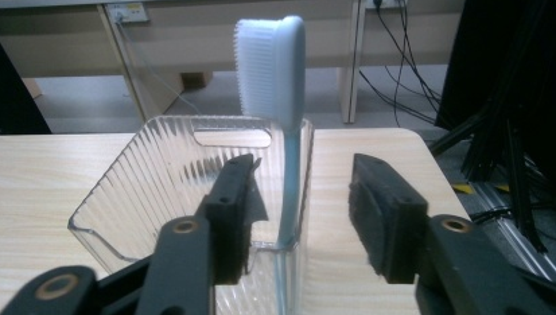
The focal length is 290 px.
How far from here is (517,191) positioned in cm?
102.5

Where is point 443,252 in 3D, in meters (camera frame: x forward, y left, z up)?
(0.060, -0.034, -0.020)

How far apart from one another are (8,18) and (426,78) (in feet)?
7.653

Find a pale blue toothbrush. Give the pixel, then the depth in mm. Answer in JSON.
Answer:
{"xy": [271, 65], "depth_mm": 88}

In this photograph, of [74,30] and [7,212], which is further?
[74,30]

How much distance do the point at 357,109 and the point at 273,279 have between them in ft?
5.988

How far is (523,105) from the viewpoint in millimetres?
1011

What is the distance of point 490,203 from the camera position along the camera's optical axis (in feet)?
3.813

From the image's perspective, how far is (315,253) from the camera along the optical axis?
0.239 meters

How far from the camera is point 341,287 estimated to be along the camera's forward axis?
21.4cm

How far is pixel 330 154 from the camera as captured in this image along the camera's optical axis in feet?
1.146

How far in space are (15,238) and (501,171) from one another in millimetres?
1547

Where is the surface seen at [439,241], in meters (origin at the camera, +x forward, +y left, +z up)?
(0.063, -0.035, -0.018)

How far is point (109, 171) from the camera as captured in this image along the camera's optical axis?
0.159 meters

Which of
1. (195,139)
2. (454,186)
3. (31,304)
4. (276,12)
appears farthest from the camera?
(276,12)

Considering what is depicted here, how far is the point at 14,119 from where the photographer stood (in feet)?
4.131

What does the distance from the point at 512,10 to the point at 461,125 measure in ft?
1.422

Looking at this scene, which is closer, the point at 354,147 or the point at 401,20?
the point at 354,147
